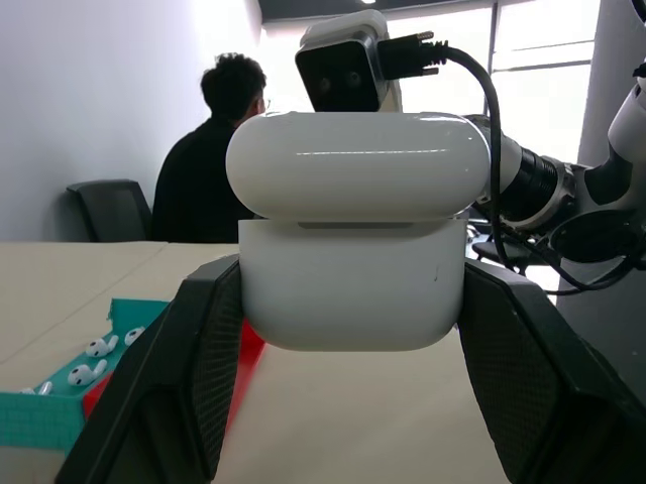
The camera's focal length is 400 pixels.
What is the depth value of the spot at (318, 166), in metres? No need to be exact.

0.07

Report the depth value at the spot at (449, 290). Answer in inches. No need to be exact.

3

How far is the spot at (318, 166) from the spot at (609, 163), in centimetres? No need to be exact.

32

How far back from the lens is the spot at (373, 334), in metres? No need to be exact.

0.08

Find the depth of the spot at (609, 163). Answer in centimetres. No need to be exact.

30

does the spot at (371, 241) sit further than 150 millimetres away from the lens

Nope

